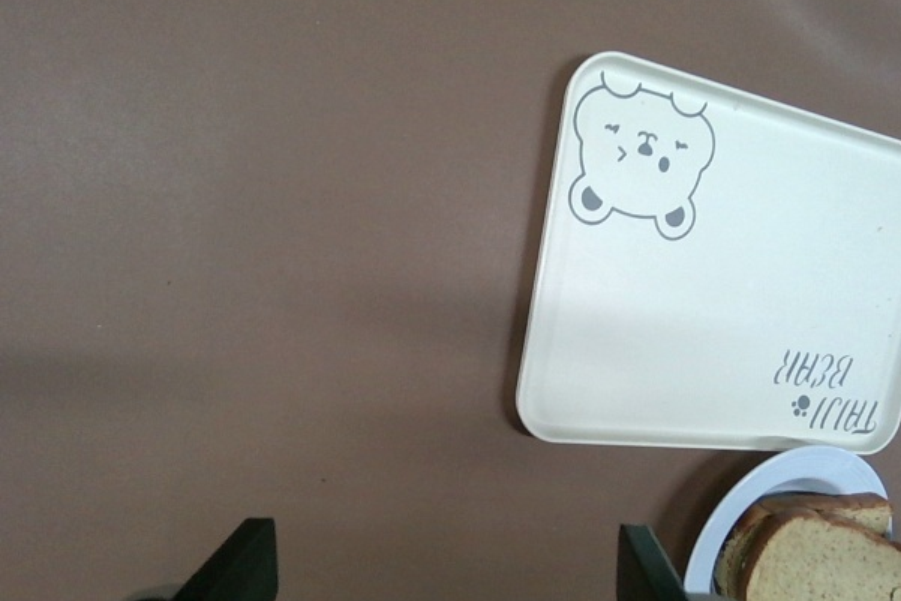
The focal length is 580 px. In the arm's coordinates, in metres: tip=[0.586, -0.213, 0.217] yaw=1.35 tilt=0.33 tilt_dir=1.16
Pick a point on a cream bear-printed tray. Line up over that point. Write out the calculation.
Cream bear-printed tray: at (741, 249)
Going straight down, the gripper lands at: (358, 385)
Gap right in the image ≈ 0.292 m
Gap up in the image ≈ 0.081 m
Image right, in the arm's axes = (cos(yaw), sin(yaw)) = (cos(1.35), sin(1.35)) = (0.219, 0.976)
Image up, in the arm's axes = (-sin(yaw), cos(yaw)) = (-0.976, 0.219)
Move = gap right · image right + gap up · image up = 0.292 · (0.219, 0.976) + 0.081 · (-0.976, 0.219) = (-0.015, 0.303) m
New position = tip + move = (0.586, -0.213) + (-0.015, 0.303) = (0.571, 0.090) m
Length of the move = √((-0.015)² + 0.303²) = 0.303 m
Lined up before the move (within 0.02 m)? 0.303 ≥ 0.02, so no
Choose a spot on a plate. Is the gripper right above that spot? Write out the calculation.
Plate: at (817, 469)
Going straight down, the gripper lands at: (358, 385)
Gap right in the image ≈ 0.361 m
Gap up in the image ≈ -0.098 m
Image right, in the arm's axes = (cos(yaw), sin(yaw)) = (cos(1.35), sin(1.35)) = (0.219, 0.976)
Image up, in the arm's axes = (-sin(yaw), cos(yaw)) = (-0.976, 0.219)
Move = gap right · image right + gap up · image up = 0.361 · (0.219, 0.976) + (-0.098) · (-0.976, 0.219) = (0.175, 0.331) m
New position = tip + move = (0.586, -0.213) + (0.175, 0.331) = (0.761, 0.118) m
Length of the move = √(0.175² + 0.331²) = 0.374 m
Lined up (within 0.02 m)? 0.374 ≥ 0.02, so no
